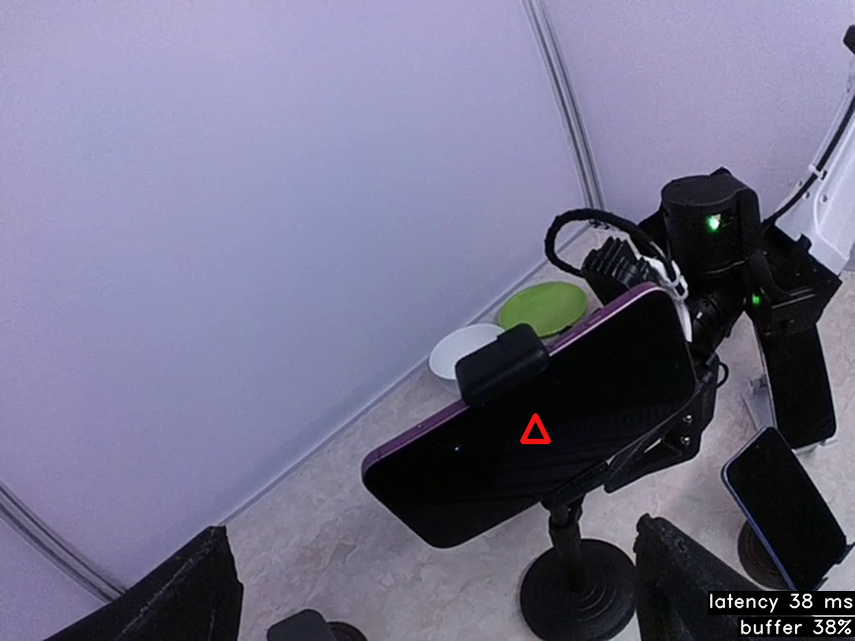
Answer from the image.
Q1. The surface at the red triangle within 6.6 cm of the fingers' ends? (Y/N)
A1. N

